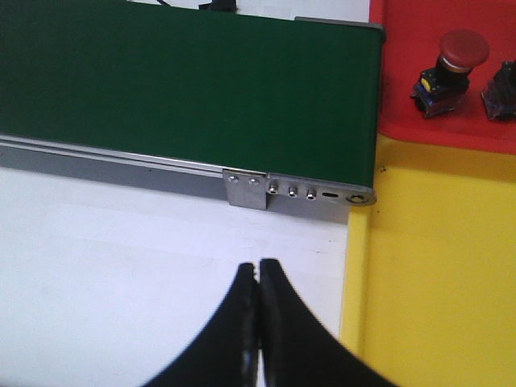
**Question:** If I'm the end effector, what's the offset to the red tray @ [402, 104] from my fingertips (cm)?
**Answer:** Right 13.7cm, up 0.8cm, forward 29.1cm.

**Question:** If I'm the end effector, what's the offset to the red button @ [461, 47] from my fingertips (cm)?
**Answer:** Right 15.7cm, up 6.1cm, forward 23.5cm.

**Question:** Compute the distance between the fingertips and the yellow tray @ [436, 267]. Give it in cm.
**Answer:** 25.2cm.

